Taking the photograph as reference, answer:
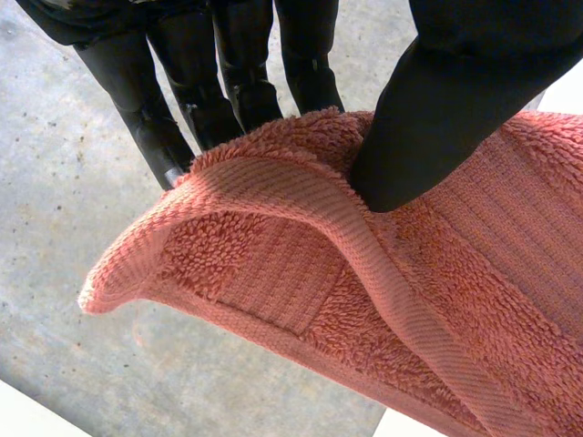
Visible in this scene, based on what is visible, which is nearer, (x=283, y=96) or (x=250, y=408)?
(x=250, y=408)

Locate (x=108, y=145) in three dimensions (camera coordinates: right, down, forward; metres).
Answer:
(-0.366, -0.152, 0.708)

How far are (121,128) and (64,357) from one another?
1.459ft

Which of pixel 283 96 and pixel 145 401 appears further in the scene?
pixel 283 96

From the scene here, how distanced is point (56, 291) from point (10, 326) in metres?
0.093

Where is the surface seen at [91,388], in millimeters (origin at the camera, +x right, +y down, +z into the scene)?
(-363, 302, 640)

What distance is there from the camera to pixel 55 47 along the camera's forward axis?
0.720 metres

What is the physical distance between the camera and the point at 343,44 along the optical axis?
812mm

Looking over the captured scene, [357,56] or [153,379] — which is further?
[357,56]

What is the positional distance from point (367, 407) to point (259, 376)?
22.1 centimetres

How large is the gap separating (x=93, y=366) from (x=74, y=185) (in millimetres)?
343

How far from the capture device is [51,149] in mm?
691

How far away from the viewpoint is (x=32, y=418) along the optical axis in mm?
594

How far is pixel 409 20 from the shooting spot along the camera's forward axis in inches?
33.26

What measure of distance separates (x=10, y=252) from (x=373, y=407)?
29.37 inches

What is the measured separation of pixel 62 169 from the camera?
689 mm

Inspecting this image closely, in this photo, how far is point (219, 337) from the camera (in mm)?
681

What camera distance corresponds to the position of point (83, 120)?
708 mm

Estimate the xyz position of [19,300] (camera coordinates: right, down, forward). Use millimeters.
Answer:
(-497, 145, 645)

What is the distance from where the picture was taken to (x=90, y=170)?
0.696 meters

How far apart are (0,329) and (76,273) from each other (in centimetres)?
15.5
